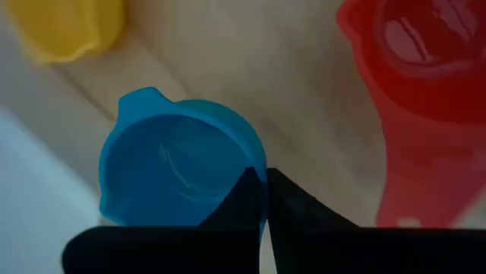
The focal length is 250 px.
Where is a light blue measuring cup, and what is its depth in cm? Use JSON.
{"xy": [181, 148], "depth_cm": 13.5}
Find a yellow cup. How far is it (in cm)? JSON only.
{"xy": [61, 36], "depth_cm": 15.2}
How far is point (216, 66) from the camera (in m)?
0.148
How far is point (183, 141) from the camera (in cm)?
13.3
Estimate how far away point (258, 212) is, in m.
0.069
